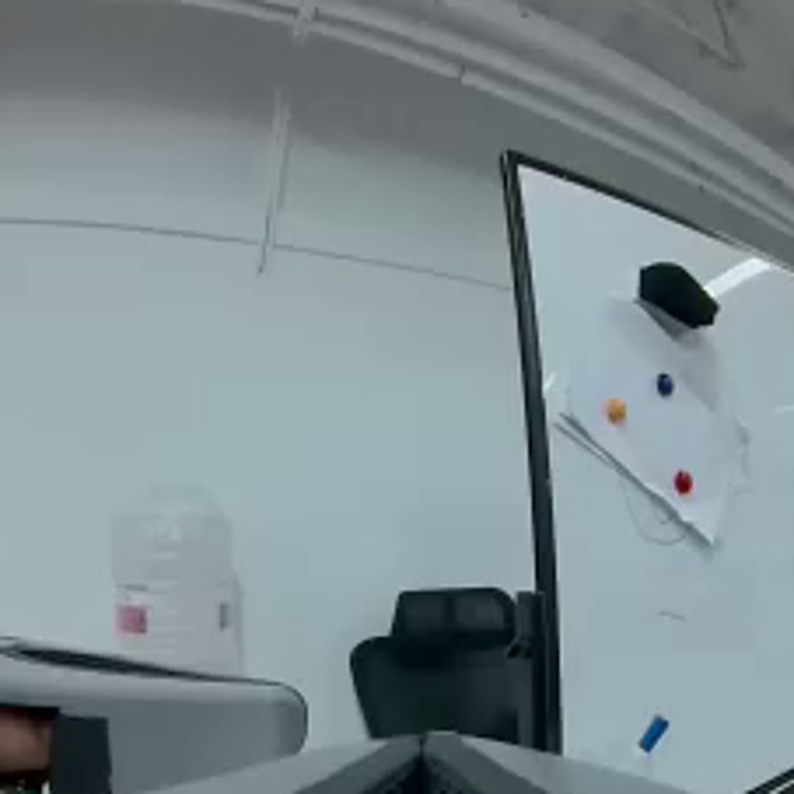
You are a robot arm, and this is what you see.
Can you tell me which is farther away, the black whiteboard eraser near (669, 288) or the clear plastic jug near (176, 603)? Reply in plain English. The clear plastic jug, I'd say.
